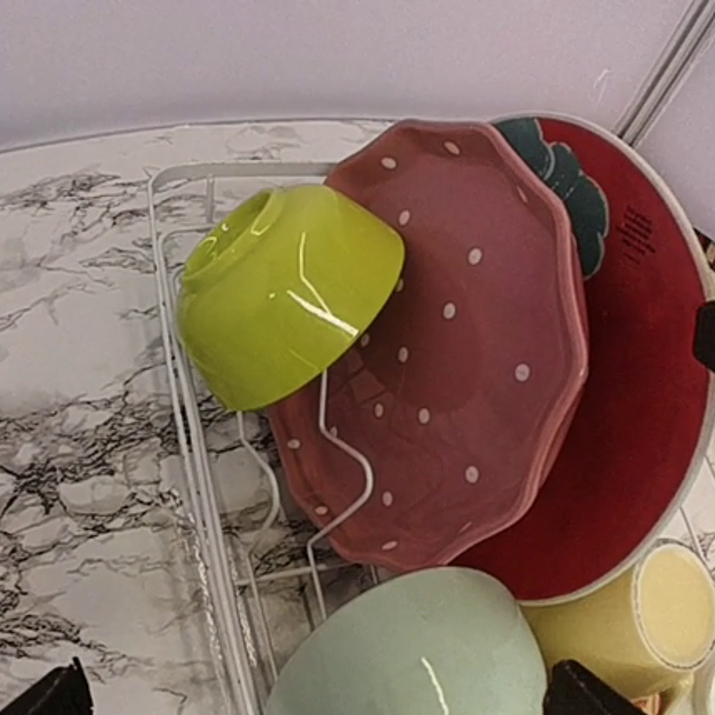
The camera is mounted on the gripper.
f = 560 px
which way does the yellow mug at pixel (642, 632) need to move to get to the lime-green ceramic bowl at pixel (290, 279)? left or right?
Left.
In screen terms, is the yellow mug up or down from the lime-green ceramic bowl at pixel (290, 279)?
Down.
